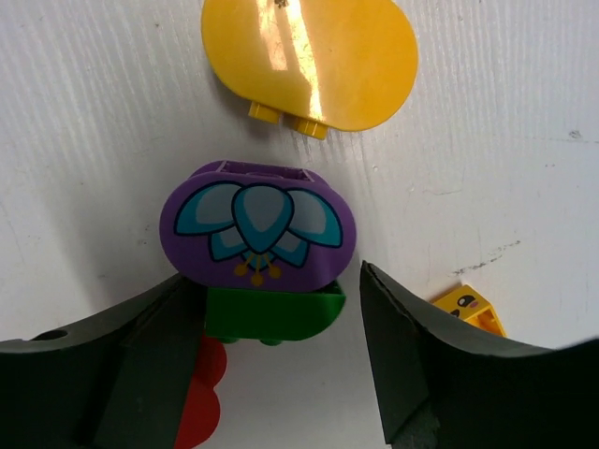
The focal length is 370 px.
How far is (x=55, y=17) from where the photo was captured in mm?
120

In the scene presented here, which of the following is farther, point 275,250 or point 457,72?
point 457,72

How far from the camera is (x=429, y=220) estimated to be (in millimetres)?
156

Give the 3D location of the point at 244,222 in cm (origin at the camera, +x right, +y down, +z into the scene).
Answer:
(-1.6, -0.2, 10.5)

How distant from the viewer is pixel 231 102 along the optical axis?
134 mm

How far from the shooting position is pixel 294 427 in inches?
7.20

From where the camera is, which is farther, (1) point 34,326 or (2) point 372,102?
(1) point 34,326

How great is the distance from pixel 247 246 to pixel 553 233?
0.469 ft

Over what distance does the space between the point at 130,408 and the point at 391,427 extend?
2.63 inches

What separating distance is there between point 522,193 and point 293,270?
11.3cm

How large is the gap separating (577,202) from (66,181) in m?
0.213

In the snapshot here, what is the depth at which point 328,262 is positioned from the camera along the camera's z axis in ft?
0.357

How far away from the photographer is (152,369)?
9.3cm

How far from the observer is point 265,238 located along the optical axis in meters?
0.106

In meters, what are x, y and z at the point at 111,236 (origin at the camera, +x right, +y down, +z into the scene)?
(-0.074, 0.002, 0.144)

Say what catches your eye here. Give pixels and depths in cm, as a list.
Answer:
- purple flower brick (257, 224): 10.5 cm
- yellow oval brick (309, 56): 10.3 cm
- green brick (271, 316): 11.7 cm

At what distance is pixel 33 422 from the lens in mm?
57

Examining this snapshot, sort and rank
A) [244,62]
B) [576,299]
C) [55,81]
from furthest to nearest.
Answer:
[576,299], [55,81], [244,62]
